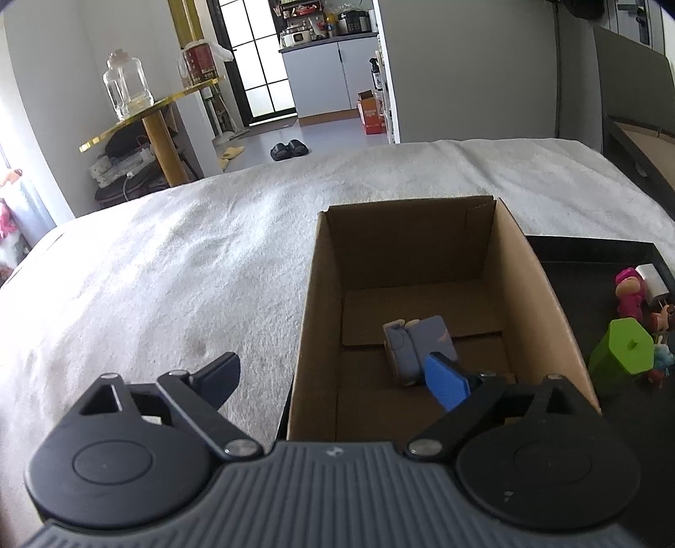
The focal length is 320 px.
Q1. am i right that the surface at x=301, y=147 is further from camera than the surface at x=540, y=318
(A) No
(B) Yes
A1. B

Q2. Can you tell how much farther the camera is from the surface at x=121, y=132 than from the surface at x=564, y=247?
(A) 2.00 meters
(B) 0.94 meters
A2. B

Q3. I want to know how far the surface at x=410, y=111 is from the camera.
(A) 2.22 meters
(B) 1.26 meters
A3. B

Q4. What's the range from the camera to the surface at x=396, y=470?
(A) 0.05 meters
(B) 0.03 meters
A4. A

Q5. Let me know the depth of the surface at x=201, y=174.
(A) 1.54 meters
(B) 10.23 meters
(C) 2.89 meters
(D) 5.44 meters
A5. A

